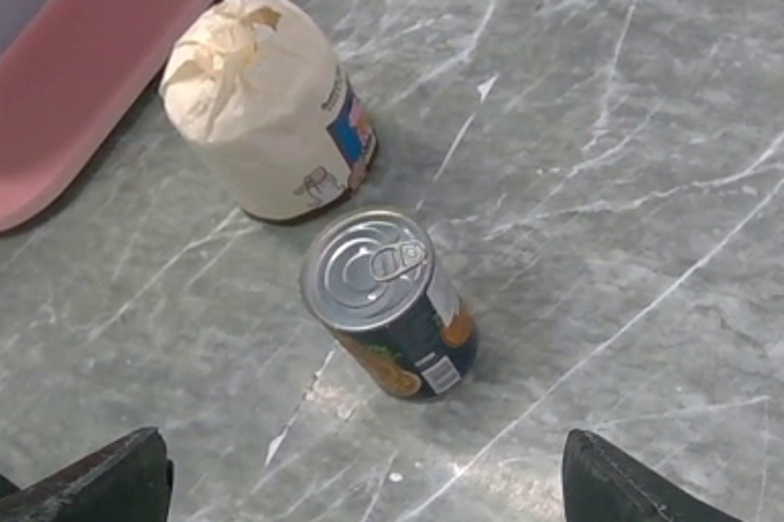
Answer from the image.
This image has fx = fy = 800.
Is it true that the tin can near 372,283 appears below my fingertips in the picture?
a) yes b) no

b

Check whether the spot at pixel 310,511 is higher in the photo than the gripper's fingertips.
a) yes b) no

b

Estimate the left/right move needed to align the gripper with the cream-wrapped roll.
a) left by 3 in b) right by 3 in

a

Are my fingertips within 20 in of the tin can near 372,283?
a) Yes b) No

a

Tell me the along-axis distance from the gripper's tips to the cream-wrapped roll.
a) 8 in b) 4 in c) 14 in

c

